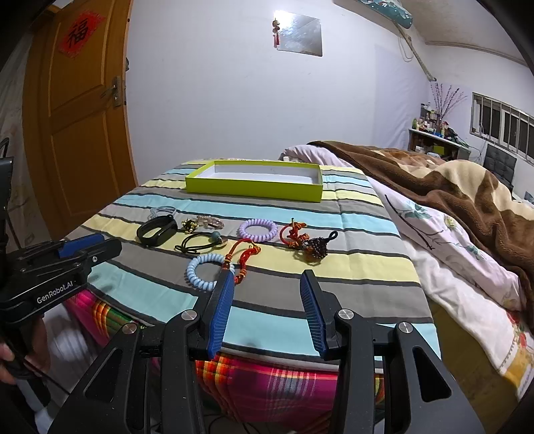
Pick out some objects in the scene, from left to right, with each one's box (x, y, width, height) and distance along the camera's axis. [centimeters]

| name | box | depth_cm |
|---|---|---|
| black cord bracelet | [137, 215, 41, 32] | 27.7 |
| black cord bracelet | [174, 231, 53, 23] | 26.9 |
| green box tray | [185, 160, 138, 42] | 47.3 |
| light blue coil bracelet | [186, 253, 49, 38] | 19.5 |
| red braided bracelet | [222, 238, 39, 46] | 24.6 |
| purple coil bracelet | [238, 219, 40, 24] | 29.1 |

